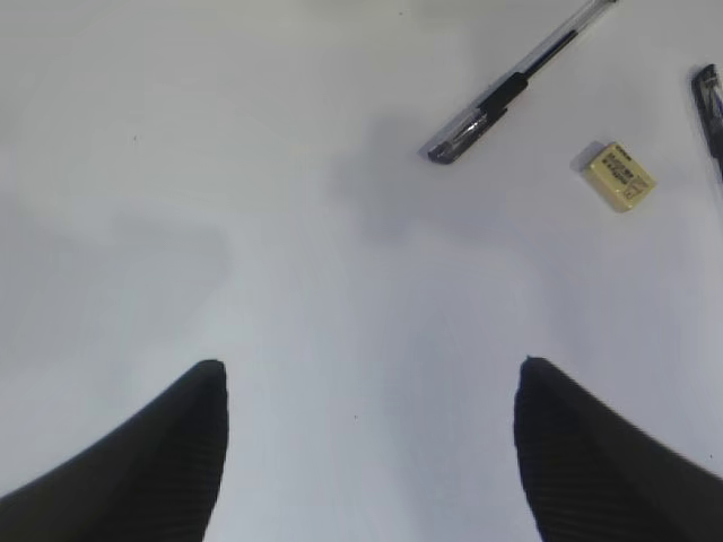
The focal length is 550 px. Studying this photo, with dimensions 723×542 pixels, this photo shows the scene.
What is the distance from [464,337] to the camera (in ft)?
0.932

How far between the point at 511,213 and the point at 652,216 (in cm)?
7.8

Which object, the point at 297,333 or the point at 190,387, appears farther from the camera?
the point at 297,333

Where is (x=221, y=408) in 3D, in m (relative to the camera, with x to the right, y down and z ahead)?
(-0.028, 0.031, 0.112)

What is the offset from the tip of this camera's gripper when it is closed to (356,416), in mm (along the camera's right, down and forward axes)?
(-5, 49, 154)

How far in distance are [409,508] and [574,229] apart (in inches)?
6.50

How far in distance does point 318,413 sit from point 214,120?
0.157 m

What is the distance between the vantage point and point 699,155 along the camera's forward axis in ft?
1.012

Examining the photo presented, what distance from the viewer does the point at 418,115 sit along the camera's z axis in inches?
11.65

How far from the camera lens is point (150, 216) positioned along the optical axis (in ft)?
0.911

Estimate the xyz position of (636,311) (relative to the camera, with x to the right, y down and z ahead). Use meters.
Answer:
(0.144, 0.030, 0.294)

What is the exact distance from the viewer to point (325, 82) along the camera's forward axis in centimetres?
29.4

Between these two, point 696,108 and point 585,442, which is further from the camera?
point 696,108

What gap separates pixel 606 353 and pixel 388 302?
0.116 metres

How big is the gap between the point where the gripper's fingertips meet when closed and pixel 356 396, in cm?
16.0

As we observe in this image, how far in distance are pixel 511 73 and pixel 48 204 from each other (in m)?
0.247

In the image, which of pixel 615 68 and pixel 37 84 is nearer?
pixel 37 84

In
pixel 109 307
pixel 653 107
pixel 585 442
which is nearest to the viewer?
pixel 585 442

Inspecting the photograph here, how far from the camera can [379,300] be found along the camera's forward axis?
282 mm

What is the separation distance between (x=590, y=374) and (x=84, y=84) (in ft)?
0.972

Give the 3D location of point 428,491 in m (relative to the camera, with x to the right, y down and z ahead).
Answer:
(0.033, 0.116, 0.273)

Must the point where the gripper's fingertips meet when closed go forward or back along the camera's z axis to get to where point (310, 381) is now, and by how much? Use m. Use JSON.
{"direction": "forward", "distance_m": 0.154}

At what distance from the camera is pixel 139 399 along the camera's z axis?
267 mm

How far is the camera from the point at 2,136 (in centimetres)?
27.6

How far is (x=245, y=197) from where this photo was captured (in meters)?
0.283

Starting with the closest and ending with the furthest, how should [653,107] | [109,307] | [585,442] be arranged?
[585,442] < [109,307] < [653,107]

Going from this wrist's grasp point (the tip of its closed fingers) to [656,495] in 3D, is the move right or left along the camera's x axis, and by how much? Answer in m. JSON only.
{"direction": "right", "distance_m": 0.035}
